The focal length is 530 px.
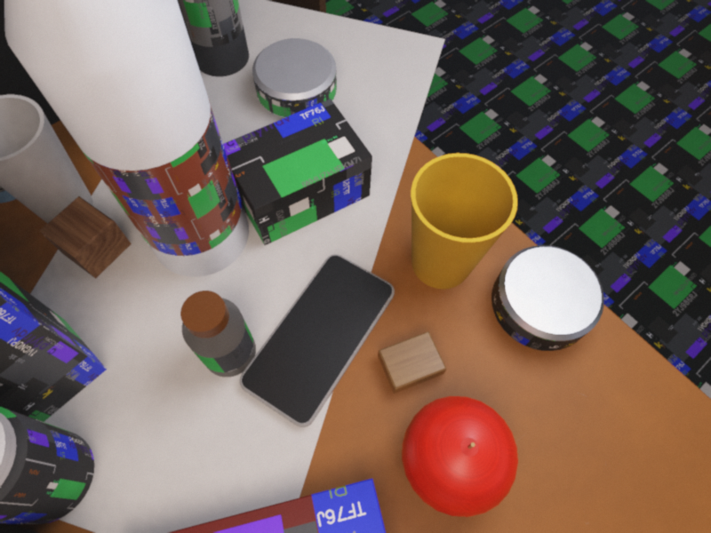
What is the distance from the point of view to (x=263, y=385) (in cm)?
42.0

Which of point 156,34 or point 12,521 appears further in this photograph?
point 12,521

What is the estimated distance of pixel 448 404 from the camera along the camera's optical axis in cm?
36.3

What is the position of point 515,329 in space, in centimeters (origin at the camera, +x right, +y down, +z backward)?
(12.9, 5.0, -43.0)

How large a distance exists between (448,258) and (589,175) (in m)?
1.052

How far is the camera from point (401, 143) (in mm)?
539

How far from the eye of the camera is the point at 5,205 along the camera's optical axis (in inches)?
19.70

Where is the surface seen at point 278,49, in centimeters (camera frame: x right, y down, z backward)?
(-7.9, -22.3, -54.7)

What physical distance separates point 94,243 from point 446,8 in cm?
142.2

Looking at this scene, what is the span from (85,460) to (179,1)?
407 millimetres

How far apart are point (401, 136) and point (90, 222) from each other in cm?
30.1

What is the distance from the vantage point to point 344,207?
0.502m

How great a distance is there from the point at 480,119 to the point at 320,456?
1154mm

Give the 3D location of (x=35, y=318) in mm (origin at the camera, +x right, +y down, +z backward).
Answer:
(-205, 33, -342)

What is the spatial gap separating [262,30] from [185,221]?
1.054 ft

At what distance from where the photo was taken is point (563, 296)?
1.407 feet

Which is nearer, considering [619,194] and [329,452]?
[329,452]

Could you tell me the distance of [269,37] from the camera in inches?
23.76

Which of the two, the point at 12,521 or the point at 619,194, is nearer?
the point at 12,521

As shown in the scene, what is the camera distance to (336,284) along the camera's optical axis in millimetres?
459

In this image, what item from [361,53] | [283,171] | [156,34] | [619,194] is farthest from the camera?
[619,194]

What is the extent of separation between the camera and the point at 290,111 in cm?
53.6

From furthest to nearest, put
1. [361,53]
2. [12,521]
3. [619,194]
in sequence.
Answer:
1. [619,194]
2. [361,53]
3. [12,521]
